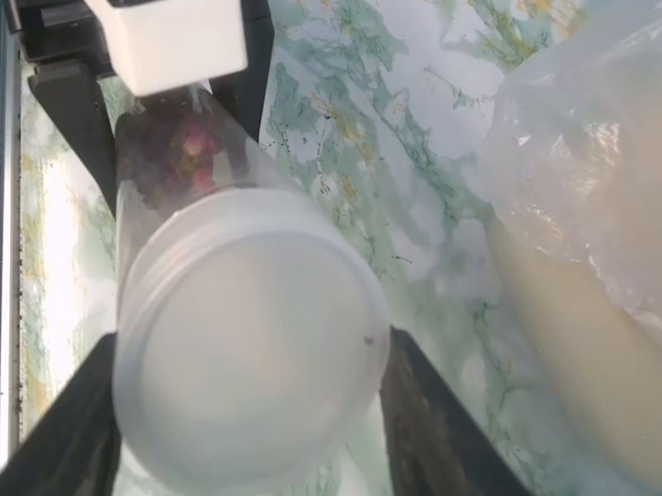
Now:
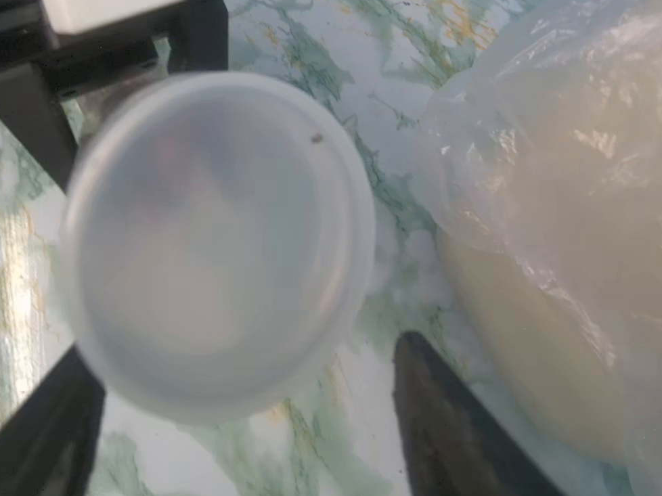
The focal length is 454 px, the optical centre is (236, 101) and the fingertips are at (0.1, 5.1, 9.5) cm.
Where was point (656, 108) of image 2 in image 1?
out of view
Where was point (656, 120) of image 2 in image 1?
out of view
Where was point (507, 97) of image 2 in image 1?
[613, 85]
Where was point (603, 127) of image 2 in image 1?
out of view
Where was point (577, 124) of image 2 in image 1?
out of view
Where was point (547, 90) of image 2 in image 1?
out of view
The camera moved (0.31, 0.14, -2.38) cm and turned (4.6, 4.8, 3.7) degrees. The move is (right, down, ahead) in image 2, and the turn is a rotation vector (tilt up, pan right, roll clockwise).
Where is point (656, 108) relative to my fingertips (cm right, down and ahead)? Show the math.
Match in image 1: out of view, so can't triangulate
Estimated depth ≈ 15.2 cm
Right of the camera = (x - centre x) · depth / focal length = (656 - 236) · 15.2 / 454 = 14.1 cm
Down from the camera = (y - centre y) · depth / focal length = (108 - 101) · 15.2 / 454 = 0.2 cm
From the fingertips = (right, down, depth) - fingertips = (14.1, 0.2, 15.2) - (0.1, 5.1, 9.5) = (14.0, -4.9, 5.7) cm
Would closing now pinch that exact spot? no
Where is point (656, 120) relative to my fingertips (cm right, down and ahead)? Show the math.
Match in image 1: out of view, so can't triangulate
Estimated depth ≈ 15.1 cm
Right of the camera = (x - centre x) · depth / focal length = (656 - 236) · 15.1 / 454 = 14.0 cm
Down from the camera = (y - centre y) · depth / focal length = (120 - 101) · 15.1 / 454 = 0.6 cm
From the fingertips = (right, down, depth) - fingertips = (14.0, 0.6, 15.1) - (0.1, 5.1, 9.5) = (13.9, -4.5, 5.6) cm
Would closing now pinch that exact spot? no
